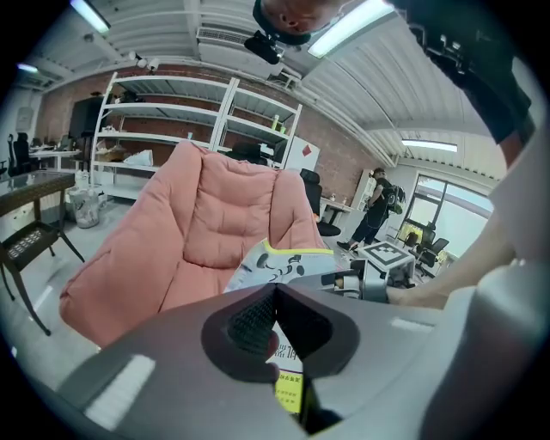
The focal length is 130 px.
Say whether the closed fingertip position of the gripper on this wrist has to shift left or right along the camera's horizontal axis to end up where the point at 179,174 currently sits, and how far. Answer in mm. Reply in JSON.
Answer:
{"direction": "left", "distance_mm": 365}

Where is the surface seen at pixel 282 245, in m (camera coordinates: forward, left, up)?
(0.533, -0.028, -0.106)

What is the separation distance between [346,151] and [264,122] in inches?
88.62

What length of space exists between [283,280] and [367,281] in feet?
0.434

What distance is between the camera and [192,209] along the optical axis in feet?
1.552

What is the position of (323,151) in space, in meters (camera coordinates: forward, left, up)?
(2.771, -1.132, 1.611)

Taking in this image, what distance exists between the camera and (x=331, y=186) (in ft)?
10.497

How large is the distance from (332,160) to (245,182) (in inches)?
121.90

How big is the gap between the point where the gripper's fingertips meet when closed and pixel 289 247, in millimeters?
397

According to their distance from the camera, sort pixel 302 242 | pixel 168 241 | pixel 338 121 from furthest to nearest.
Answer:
1. pixel 338 121
2. pixel 302 242
3. pixel 168 241

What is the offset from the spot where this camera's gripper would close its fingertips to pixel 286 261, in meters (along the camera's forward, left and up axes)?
(0.138, -0.014, -0.029)

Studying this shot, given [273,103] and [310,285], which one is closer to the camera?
[310,285]

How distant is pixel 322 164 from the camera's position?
9.493 ft

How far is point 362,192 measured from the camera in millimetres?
3345

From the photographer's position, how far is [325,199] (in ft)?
8.451

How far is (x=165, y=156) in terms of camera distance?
1763 millimetres

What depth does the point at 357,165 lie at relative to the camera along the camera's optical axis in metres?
3.229

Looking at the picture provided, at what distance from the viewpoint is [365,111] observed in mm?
2088

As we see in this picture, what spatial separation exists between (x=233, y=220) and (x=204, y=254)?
0.189 metres

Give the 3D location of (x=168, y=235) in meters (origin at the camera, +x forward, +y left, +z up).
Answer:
(0.325, 0.322, -0.046)

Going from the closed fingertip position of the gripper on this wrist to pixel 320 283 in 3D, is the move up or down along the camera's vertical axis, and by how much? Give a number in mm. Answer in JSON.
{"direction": "down", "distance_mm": 33}

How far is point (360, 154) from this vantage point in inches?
123.34

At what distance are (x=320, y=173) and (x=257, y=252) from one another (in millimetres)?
3183

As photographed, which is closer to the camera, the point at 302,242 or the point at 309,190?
the point at 302,242

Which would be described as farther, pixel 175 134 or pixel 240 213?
pixel 175 134

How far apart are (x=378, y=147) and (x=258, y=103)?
129.06 inches

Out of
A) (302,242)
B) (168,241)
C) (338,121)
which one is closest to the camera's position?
(168,241)
